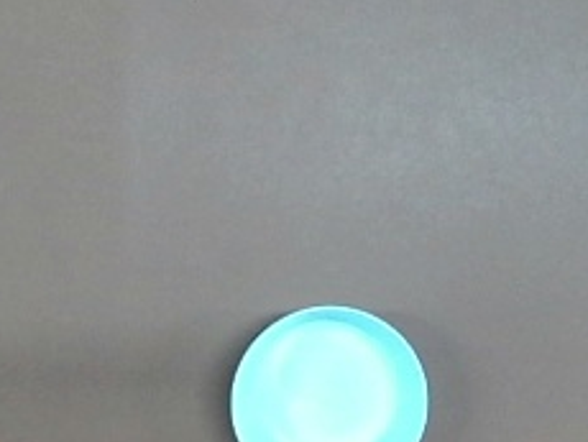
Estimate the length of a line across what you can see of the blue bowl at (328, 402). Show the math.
Physical span ≈ 12.3 cm
Edge pixels: (228, 403), (428, 403)
Apparent span = 428 − 228 = 200 px
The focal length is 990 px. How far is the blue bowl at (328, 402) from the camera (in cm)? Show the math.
Depth = focal length × physical span / apparent span = 990 × 12.3 / 200 = 60.9 cm
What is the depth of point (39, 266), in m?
0.627
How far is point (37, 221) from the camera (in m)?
0.622
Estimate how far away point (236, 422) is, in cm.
60.4
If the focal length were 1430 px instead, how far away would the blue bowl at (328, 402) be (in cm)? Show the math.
Depth = focal length × physical span / apparent span = 1430 × 12.3 / 200 = 87.9 cm
